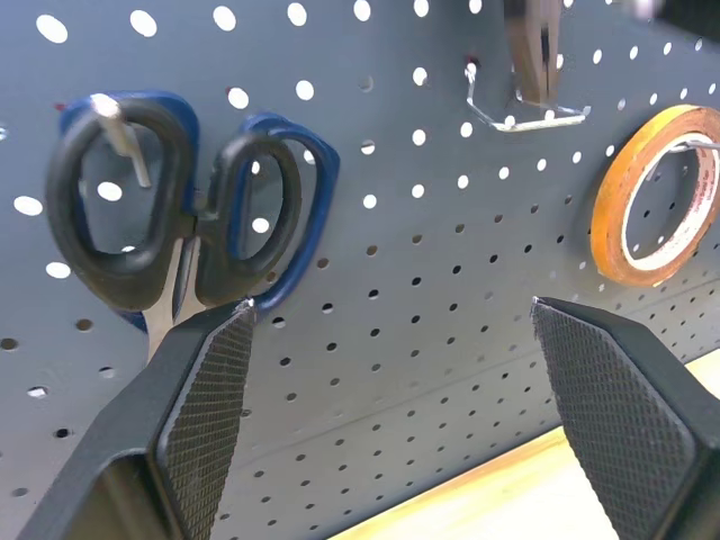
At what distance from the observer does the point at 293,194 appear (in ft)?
0.489

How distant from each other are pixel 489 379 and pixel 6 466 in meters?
0.243

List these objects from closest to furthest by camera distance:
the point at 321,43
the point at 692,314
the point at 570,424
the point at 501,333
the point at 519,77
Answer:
the point at 570,424 < the point at 321,43 < the point at 519,77 < the point at 501,333 < the point at 692,314

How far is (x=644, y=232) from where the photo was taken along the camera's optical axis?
26.4 cm

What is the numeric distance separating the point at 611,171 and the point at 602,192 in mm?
11

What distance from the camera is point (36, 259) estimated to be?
0.134 metres

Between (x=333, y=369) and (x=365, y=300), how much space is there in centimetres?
4.0

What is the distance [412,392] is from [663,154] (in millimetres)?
180

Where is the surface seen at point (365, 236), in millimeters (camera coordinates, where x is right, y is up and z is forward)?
(2, 14, 181)

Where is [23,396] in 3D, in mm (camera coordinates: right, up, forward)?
(-121, -45, 157)

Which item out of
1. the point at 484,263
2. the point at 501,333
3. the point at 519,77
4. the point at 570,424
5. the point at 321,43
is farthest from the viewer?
the point at 501,333

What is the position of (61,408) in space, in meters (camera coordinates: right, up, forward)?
(-0.113, -0.052, 0.165)

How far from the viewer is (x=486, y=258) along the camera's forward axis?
21.9 centimetres

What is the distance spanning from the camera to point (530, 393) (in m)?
0.306

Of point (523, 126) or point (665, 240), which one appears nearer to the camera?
point (523, 126)

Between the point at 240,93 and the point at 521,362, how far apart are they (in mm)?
233

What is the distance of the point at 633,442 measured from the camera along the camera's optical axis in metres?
0.069

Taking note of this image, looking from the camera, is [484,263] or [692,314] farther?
[692,314]

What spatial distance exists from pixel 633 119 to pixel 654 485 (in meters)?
0.206

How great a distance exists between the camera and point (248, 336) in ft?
0.331

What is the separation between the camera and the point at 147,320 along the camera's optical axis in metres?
0.142

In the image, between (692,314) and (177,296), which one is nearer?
(177,296)

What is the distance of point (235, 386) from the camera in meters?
0.091
